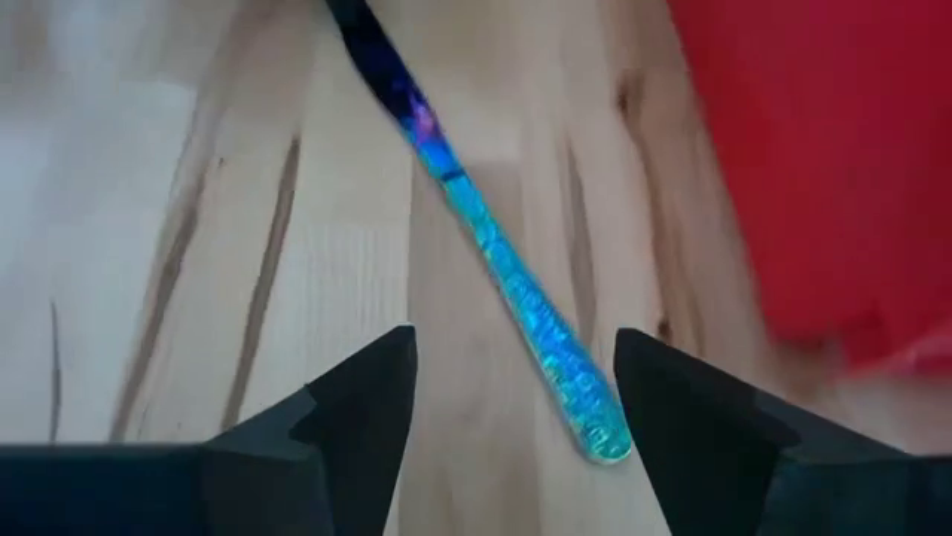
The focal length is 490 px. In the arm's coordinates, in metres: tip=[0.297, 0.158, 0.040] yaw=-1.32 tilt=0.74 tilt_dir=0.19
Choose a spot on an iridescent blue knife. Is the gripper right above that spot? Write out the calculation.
Iridescent blue knife: at (583, 393)
Spot straight below the gripper: (493, 384)
Error right in the picture ≈ 0.029 m
Error up in the picture ≈ -0.002 m
Picture right, in the arm's axes = (cos(yaw), sin(yaw)) = (cos(-1.32), sin(-1.32)) = (0.248, -0.969)
Picture up, in the arm's axes = (-sin(yaw), cos(yaw)) = (0.969, 0.248)
Move = error right × picture right + error up × picture up = 0.029 × (0.248, -0.969) + (-0.002) × (0.969, 0.248) = (0.005, -0.029) m
Goal = tip + move = (0.297, 0.158) + (0.005, -0.029) = (0.302, 0.129) m
Distance to move = √(0.005² + (-0.029)²) = 0.029 m
Lined up (within 0.02 m)? 0.029 ≥ 0.02, so no
